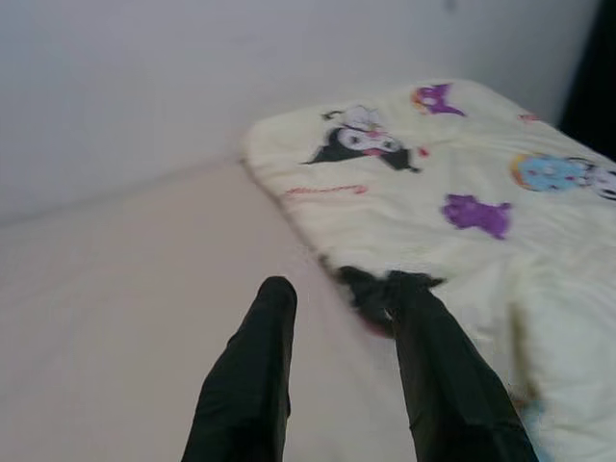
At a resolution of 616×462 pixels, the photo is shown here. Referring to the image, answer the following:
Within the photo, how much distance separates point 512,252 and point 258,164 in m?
0.480

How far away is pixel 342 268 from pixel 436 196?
8.62 inches

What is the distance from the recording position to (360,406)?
442mm

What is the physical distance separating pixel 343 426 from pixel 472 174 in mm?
474

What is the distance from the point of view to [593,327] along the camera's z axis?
1.298ft

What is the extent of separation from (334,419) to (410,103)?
692 mm

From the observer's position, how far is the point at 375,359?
1.576 feet

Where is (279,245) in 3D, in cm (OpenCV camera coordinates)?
(-5.1, 2.4, 64.8)

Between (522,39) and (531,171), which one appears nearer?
(531,171)

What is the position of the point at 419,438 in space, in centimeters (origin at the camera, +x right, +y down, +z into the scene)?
(2.1, 4.0, 7.6)

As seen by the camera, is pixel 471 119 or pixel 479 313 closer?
pixel 479 313

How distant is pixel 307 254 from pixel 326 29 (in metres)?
0.483

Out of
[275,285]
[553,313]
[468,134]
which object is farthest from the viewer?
[468,134]

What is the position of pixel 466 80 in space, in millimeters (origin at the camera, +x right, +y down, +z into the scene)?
(370, -359, 929)

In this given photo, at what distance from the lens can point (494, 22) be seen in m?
0.936

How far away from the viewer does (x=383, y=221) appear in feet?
1.949

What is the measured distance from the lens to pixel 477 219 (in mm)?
593

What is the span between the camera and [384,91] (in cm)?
90.5

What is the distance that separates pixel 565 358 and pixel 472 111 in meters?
0.631

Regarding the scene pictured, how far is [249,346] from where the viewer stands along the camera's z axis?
7.3 centimetres

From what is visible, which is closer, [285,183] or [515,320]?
[515,320]

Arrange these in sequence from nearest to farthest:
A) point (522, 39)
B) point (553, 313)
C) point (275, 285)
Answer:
point (275, 285) → point (553, 313) → point (522, 39)

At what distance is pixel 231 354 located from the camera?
0.072 m
